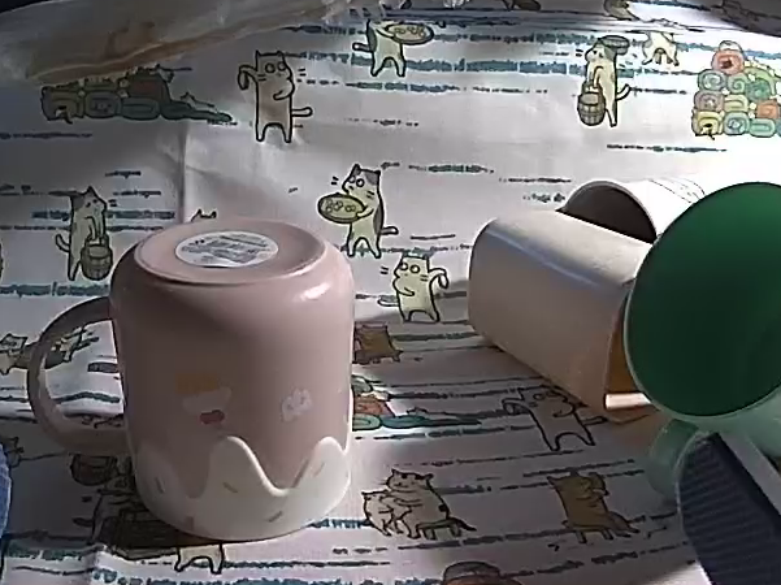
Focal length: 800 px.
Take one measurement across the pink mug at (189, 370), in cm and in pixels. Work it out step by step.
Real size ≈ 10.8 cm
Opposite edges: (186, 531), (192, 222)
Size in the image = √((192 − 186)² + (531 − 222)²) = 309 px
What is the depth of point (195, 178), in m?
0.446
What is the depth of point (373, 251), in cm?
45.6
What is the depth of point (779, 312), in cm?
27.7
